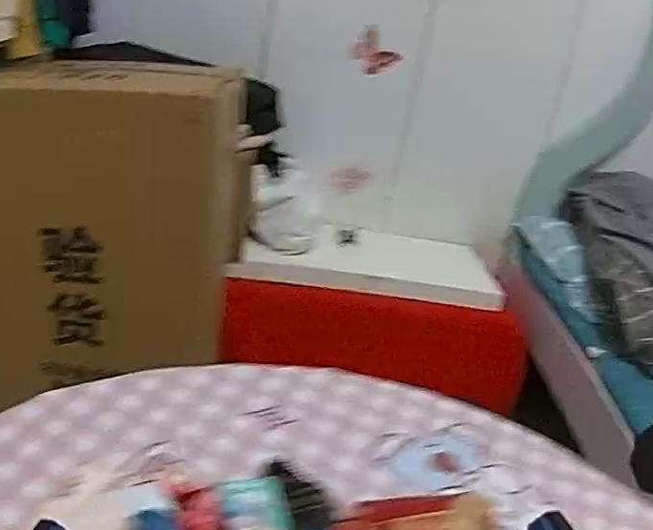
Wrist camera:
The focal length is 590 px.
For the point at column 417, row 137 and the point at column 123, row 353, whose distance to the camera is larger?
Depth comparison of the point at column 417, row 137 and the point at column 123, row 353: the farther is the point at column 417, row 137.
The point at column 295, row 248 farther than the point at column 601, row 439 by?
From the viewpoint, the point at column 295, row 248 is farther than the point at column 601, row 439 by approximately 1.2 feet.
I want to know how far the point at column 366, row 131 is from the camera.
Seen from the camera, the point at column 366, row 131 lies at a depth of 5.0 feet.
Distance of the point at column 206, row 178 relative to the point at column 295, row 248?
The distance separating the point at column 295, row 248 and the point at column 206, row 178 is roughly 1.9 feet.
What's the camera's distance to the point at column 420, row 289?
Measured from the camera, the point at column 420, row 289 is 4.5 feet away.
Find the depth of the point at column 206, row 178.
The picture puts the point at column 206, row 178 at a depth of 2.7 feet.
